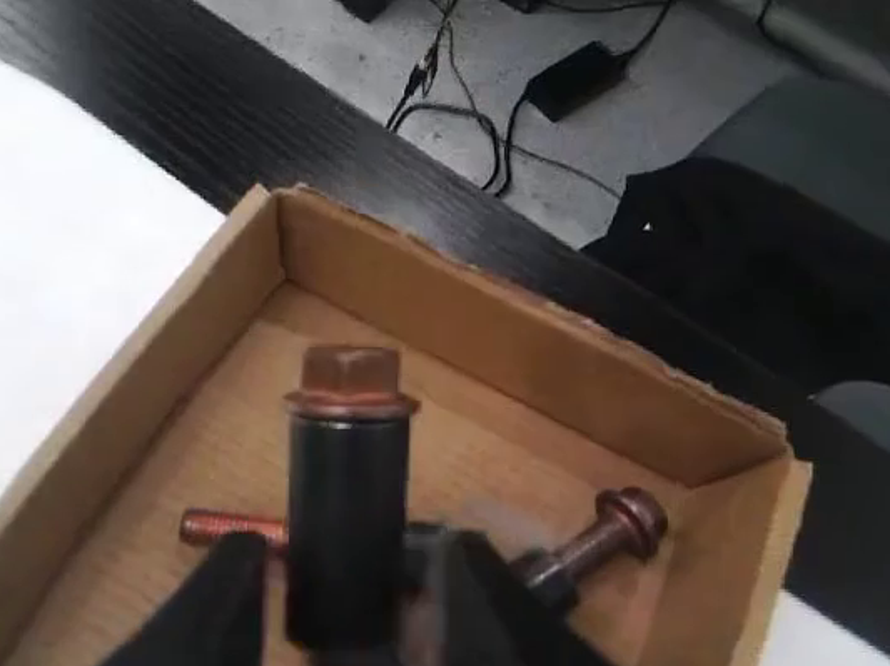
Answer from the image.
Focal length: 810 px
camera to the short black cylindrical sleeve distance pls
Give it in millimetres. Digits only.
106

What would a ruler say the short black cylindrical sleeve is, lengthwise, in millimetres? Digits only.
30

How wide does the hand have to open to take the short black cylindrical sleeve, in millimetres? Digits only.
16

